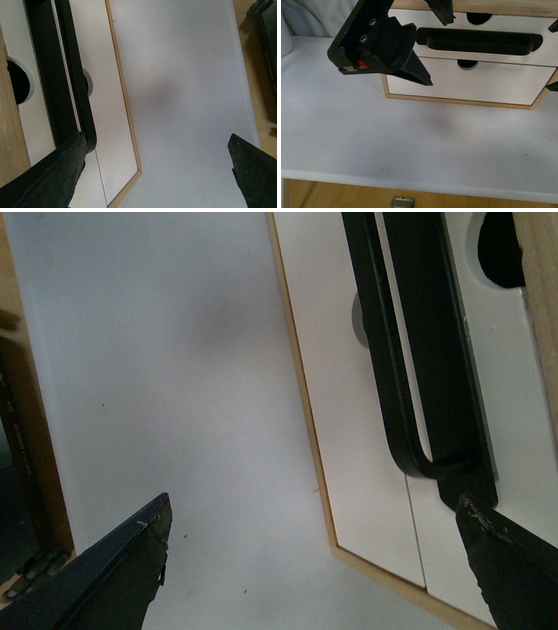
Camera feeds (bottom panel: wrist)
Q1. Whether the handle seen at (419, 343) is to the gripper's right. True or false?
A1. true

Q2. How much distance separates the camera from the handle seen at (419, 343)? Tell me briefly.
A2. About 15.3cm from the camera.

Q3. how about the handle seen at (419, 343), up or down from the tool axis in the gripper cam? Tell me briefly.
A3. Up, in its own frame.

